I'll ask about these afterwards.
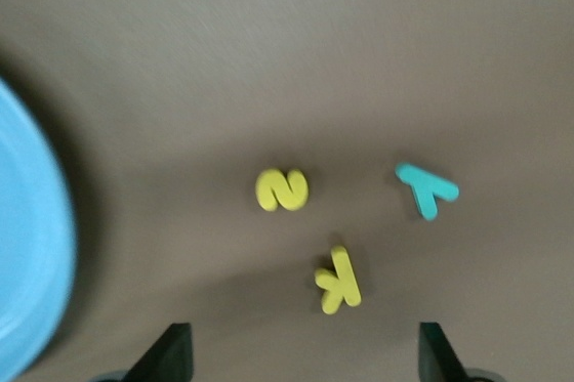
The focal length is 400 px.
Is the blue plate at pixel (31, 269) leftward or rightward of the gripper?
Aligning the TCP with the blue plate at pixel (31, 269) requires a shift to the left.
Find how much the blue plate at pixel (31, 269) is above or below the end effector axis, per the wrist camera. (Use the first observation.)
Looking through the wrist camera, the vertical separation between the gripper's forward line and the blue plate at pixel (31, 269) is 0.020 metres up.
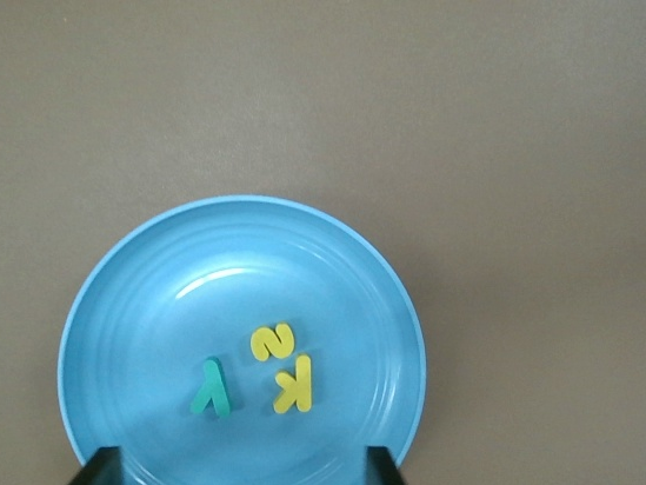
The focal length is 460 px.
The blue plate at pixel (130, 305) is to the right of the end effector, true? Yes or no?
no
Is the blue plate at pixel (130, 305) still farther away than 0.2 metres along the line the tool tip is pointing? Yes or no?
no
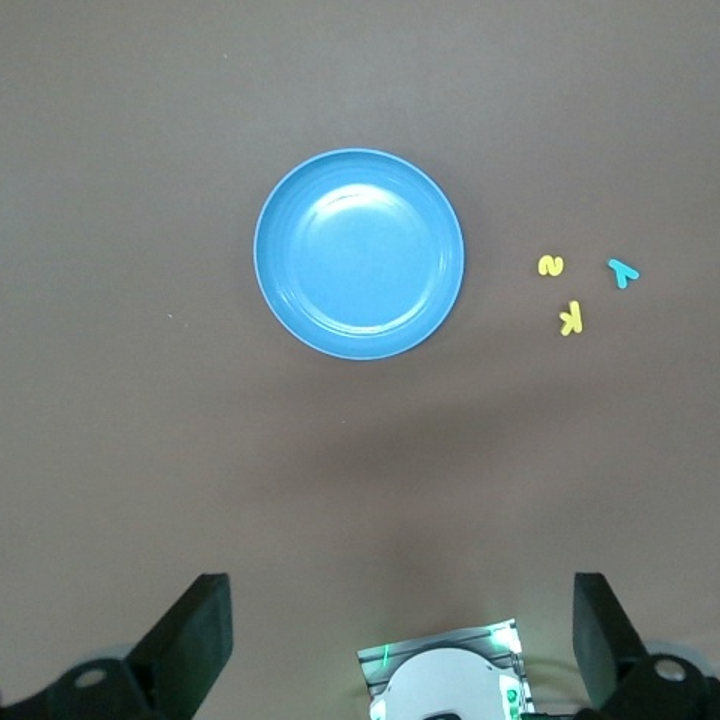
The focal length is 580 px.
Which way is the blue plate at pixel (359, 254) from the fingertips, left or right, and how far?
Centering the tool tip on the blue plate at pixel (359, 254) calls for a sideways translation of 0.070 metres to the left.
